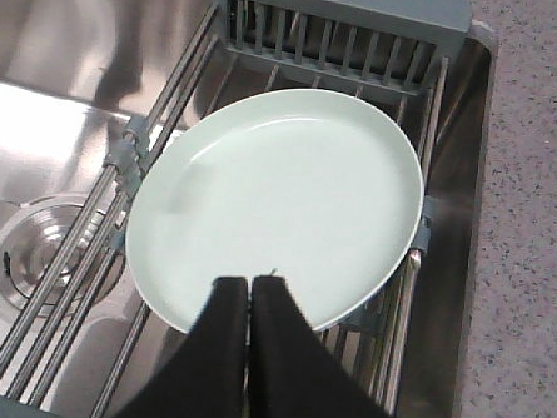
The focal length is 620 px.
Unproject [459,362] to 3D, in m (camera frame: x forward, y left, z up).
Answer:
(0.296, -0.084, -0.071)

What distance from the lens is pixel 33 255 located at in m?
0.538

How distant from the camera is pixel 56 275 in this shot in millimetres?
331

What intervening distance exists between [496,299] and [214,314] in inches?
9.95

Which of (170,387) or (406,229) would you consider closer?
(170,387)

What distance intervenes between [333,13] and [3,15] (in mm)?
315

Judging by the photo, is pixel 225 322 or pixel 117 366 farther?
pixel 117 366

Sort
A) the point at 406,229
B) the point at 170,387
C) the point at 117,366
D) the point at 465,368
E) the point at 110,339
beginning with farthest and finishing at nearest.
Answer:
the point at 110,339 → the point at 117,366 → the point at 406,229 → the point at 465,368 → the point at 170,387

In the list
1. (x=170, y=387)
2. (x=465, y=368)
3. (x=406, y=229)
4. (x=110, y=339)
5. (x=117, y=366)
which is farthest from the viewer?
(x=110, y=339)

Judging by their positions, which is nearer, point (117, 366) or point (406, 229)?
point (406, 229)

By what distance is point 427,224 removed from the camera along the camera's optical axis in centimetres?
34.4

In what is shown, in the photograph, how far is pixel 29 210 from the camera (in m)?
0.563

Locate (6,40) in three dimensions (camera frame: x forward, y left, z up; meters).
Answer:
(0.578, 0.263, 0.163)

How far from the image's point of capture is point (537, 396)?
293 millimetres

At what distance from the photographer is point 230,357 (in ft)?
0.285

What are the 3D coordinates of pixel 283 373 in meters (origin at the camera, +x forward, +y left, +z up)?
(0.083, -0.001, -0.022)

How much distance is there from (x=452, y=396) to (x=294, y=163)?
178mm

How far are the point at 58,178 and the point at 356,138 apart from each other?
12.75 inches

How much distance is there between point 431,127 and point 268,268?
146 mm

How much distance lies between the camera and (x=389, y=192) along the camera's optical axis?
366 mm

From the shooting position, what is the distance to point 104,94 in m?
0.609

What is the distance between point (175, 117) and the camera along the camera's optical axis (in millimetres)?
419

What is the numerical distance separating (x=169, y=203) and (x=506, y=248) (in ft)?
0.669
